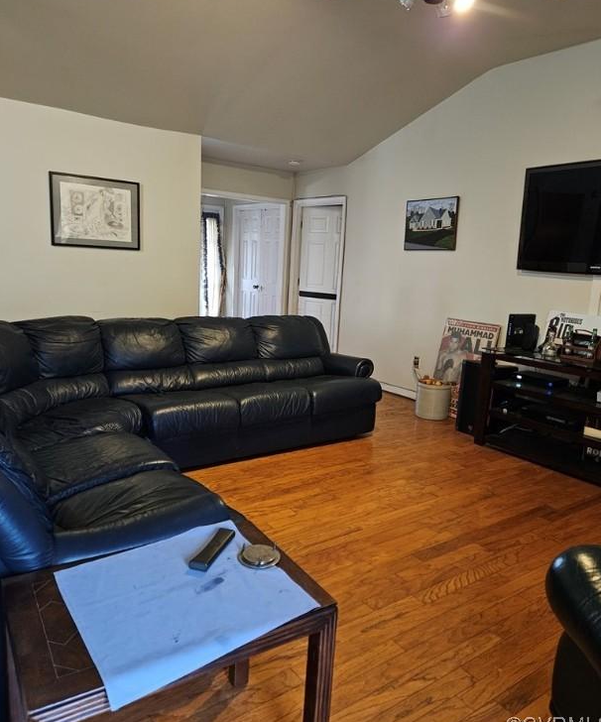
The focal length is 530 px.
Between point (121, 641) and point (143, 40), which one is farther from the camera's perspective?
point (143, 40)

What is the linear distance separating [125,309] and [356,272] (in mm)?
2577

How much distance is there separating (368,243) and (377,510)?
362cm

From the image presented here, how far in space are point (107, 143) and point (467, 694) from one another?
15.2ft

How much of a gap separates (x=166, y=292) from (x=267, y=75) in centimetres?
210

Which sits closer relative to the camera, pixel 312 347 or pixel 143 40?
pixel 143 40

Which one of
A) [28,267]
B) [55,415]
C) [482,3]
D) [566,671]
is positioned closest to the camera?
[566,671]

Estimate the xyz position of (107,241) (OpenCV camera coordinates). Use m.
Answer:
(-1.71, -1.06, 4.70)

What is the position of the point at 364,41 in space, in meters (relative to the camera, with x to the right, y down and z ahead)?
(0.47, -2.34, 3.91)

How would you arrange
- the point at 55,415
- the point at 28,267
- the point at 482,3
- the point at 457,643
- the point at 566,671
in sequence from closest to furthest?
the point at 566,671
the point at 457,643
the point at 55,415
the point at 482,3
the point at 28,267

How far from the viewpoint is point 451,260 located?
4949 millimetres

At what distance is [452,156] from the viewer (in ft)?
16.0

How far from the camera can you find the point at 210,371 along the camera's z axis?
3808 mm

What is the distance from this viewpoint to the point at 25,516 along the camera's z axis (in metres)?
1.33

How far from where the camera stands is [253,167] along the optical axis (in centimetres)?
647

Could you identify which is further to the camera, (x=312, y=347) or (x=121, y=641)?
(x=312, y=347)

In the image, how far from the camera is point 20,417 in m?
2.81

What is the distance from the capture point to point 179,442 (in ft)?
10.7

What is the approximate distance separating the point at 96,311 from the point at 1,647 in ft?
12.3

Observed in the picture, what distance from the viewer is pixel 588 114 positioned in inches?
153

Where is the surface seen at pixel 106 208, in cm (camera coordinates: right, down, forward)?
(-169, -133, 464)

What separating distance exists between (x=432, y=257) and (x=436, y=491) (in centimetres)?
265

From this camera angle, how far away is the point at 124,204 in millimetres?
4727
